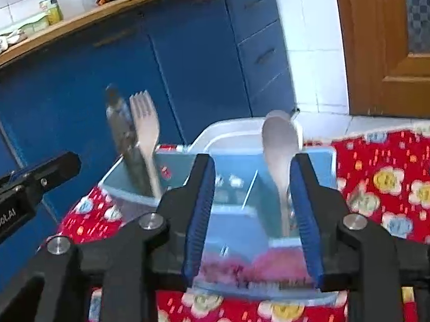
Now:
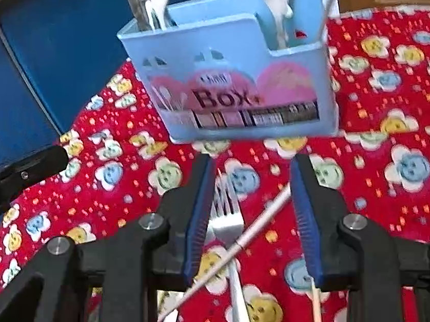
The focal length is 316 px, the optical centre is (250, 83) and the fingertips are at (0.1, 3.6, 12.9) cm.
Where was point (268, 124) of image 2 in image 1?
[264, 289]
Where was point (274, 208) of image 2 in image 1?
out of view
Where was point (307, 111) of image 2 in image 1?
[305, 283]
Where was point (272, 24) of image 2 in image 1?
[275, 189]
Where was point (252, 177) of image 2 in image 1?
out of view
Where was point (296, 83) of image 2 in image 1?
[294, 265]
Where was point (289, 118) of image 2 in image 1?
[286, 286]
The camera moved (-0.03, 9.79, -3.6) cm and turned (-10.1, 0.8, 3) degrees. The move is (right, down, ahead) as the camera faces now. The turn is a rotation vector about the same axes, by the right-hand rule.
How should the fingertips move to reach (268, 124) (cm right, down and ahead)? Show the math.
In image 1: (264, 289)
Lens distortion: too large to triangulate
Estimated depth ≈ 30.0 cm
Right of the camera = (x - centre x) · depth / focal length = (268 - 250) · 30.0 / 316 = 1.7 cm
Down from the camera = (y - centre y) · depth / focal length = (124 - 83) · 30.0 / 316 = 3.9 cm
Offset = (right, down, depth) - fingertips = (1.7, 3.9, 30.0) - (0.1, 3.6, 12.9) = (1.6, 0.3, 17.1) cm
Between the fingers? no
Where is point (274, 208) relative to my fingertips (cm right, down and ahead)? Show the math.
In image 1: out of view, so can't triangulate
Estimated depth ≈ 23.3 cm
Right of the camera ≈ 1.9 cm
Down from the camera ≈ 9.8 cm
Offset = (right, down, depth) - fingertips = (1.9, 9.8, 23.3) - (0.1, 3.6, 12.9) = (1.8, 6.2, 10.4) cm
Between the fingers? no
